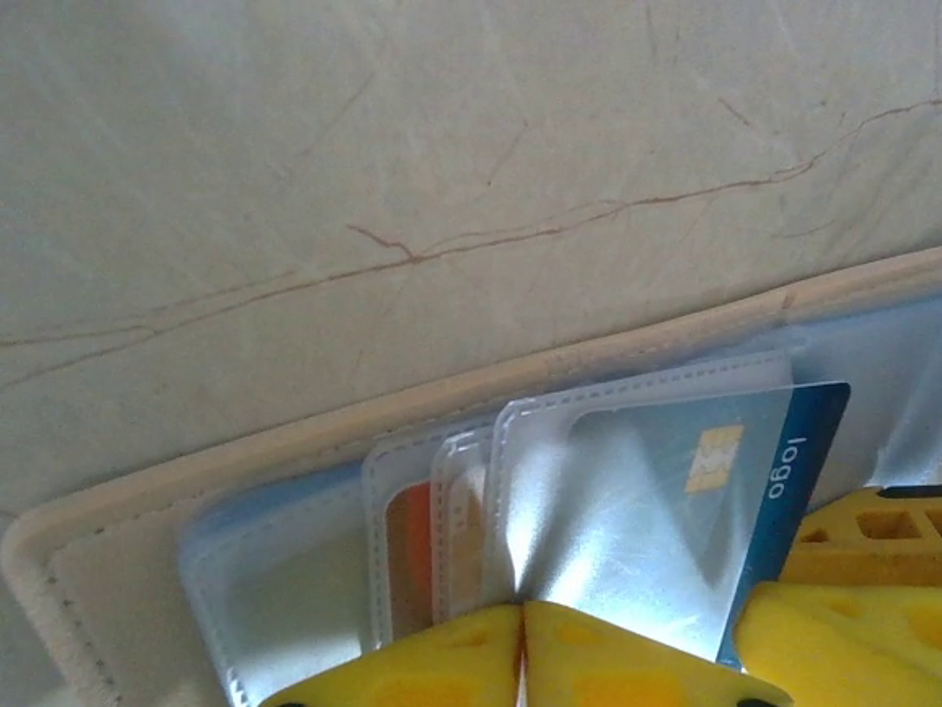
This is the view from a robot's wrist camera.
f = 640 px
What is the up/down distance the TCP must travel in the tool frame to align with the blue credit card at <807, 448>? Up 0.7 in.
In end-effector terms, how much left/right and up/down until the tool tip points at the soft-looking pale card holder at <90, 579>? Left 1.8 in; up 1.0 in.
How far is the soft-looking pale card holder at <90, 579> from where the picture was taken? Around 2.6 in.
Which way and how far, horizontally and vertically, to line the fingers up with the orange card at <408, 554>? Left 0.6 in; up 0.7 in.
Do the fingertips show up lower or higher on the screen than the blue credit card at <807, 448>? Lower.
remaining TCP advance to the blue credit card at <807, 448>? Around 1.0 in.
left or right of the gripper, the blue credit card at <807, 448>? Right.
